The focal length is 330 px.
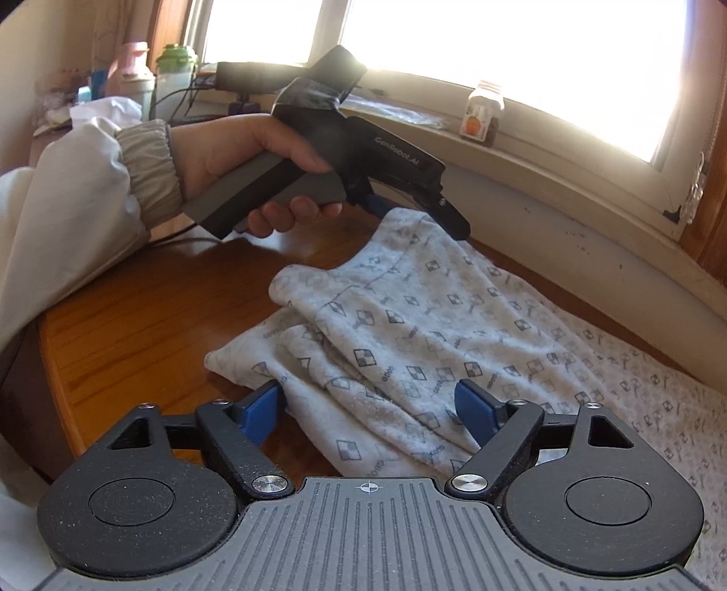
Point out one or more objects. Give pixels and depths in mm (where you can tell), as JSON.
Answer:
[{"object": "patterned grey garment", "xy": [409, 327], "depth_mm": 168}, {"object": "windowsill", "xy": [568, 177]}, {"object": "wooden table", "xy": [136, 327], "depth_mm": 159}]

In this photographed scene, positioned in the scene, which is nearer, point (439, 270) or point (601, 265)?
point (439, 270)

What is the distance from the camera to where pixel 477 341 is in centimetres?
17.8

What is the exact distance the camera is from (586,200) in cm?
30.2

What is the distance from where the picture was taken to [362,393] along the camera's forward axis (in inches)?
5.26

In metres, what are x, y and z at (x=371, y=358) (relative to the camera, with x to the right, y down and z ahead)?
(0.006, 0.020, 0.144)

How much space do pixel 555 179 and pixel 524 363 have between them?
0.27m

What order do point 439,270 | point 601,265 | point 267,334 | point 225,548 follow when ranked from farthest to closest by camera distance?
point 601,265
point 439,270
point 267,334
point 225,548

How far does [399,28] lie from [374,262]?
0.48m

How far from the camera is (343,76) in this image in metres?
0.23

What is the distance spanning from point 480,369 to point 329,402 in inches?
3.11

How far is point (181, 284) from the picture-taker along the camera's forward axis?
19.7cm

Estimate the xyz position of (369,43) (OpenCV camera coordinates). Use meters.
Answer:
(0.018, -0.468, 0.453)

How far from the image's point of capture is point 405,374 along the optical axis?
147 millimetres

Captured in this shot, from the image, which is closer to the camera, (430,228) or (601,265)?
(430,228)

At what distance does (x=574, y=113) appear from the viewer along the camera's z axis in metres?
0.33

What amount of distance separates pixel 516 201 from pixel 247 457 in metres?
0.43

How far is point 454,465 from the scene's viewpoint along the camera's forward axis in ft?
0.39
